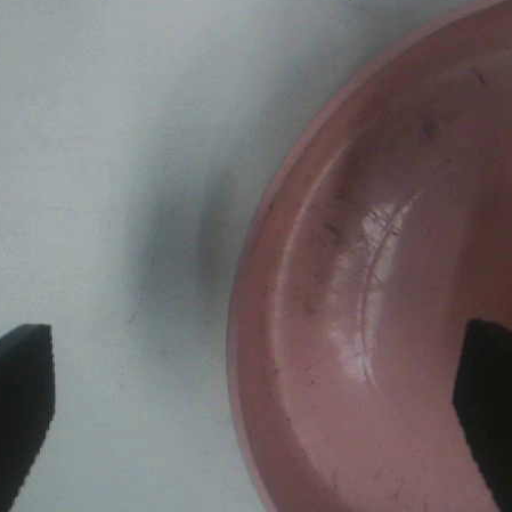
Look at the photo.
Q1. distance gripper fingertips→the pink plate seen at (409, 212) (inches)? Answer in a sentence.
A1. The distance from the fingertips to the pink plate seen at (409, 212) is 3in.

